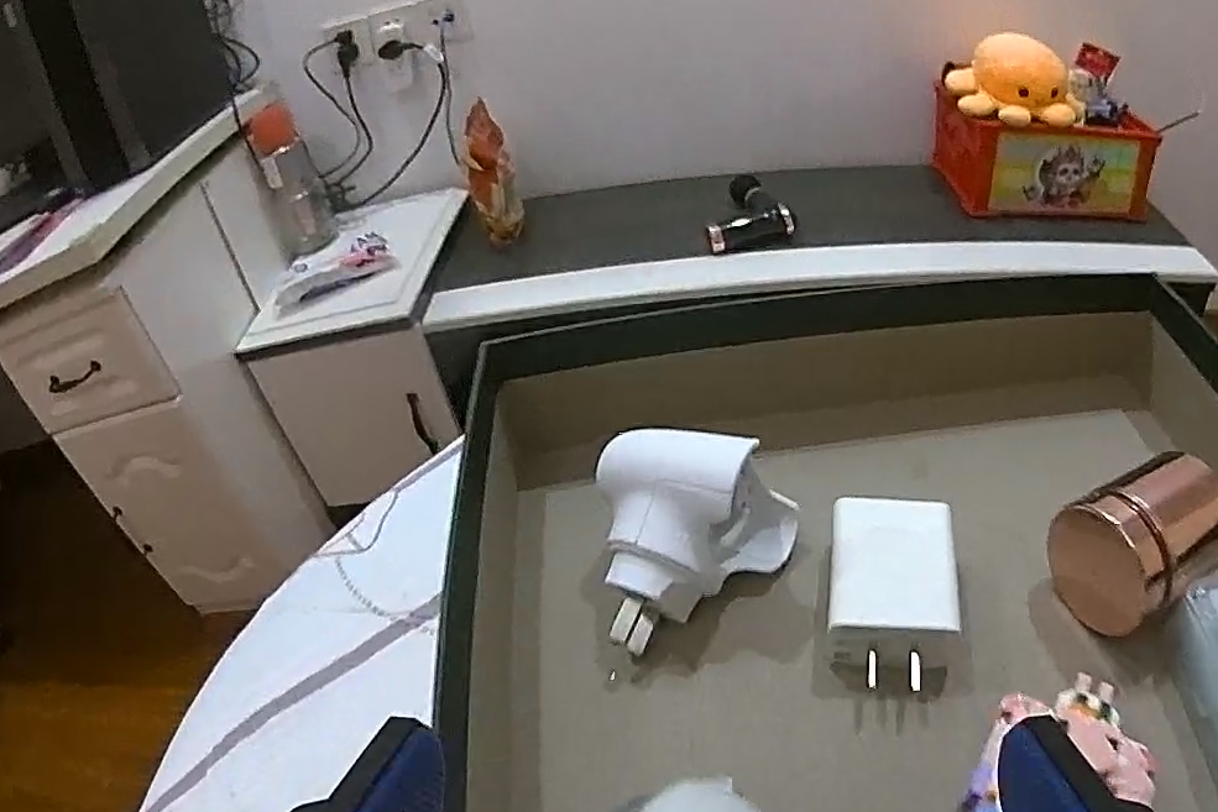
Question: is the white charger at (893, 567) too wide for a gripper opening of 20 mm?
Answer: Yep

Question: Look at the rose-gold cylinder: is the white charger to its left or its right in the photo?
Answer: Left

